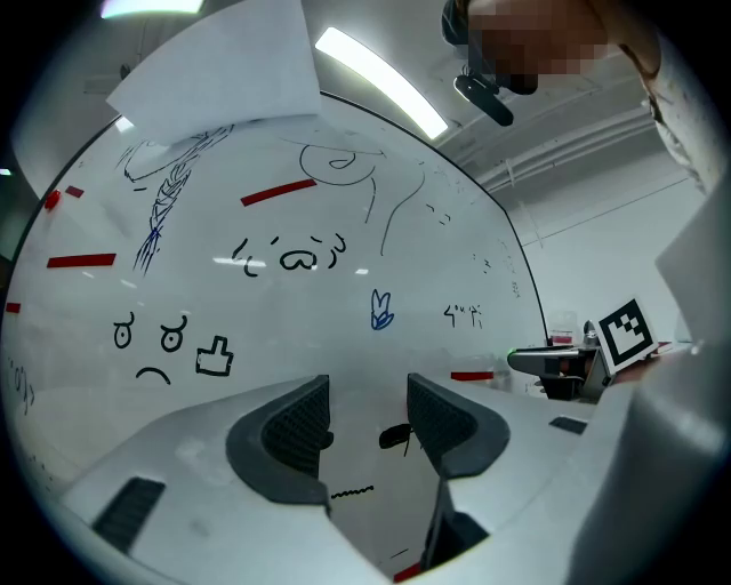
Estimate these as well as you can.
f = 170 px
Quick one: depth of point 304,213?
15.1 cm
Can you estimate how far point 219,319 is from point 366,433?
13.6 cm
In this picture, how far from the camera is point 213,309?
9.4 cm
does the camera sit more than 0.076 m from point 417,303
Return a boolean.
true
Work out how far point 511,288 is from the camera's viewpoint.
33.7 cm
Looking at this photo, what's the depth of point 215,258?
10.3 cm
